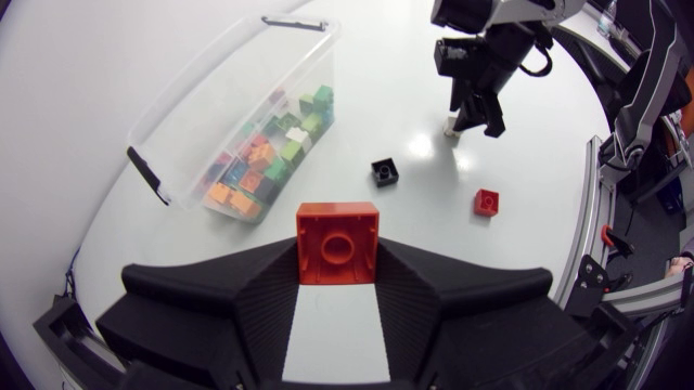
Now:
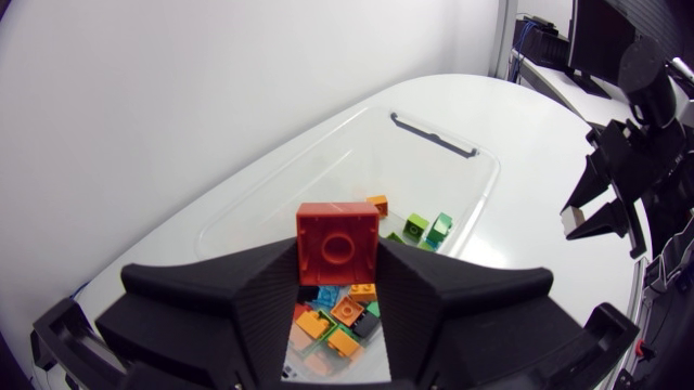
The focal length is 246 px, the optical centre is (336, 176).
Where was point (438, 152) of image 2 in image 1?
[303, 35]
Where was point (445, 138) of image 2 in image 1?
[304, 21]
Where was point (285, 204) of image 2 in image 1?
[187, 102]
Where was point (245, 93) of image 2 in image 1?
[168, 41]
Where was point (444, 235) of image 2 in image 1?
[327, 102]
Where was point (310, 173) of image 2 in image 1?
[202, 76]
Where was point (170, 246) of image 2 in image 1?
[133, 182]
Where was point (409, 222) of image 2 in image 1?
[301, 102]
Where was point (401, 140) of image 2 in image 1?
[276, 35]
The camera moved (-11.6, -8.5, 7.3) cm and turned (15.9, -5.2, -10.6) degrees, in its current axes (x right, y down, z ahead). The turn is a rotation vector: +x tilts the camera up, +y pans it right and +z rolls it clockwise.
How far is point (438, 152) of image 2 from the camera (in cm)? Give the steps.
In image 1: (303, 35)
Lens distortion: too large to triangulate
Estimated depth ≈ 28.8 cm
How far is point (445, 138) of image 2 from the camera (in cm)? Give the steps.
In image 1: (304, 21)
Lens distortion: too large to triangulate
Estimated depth ≈ 27.2 cm
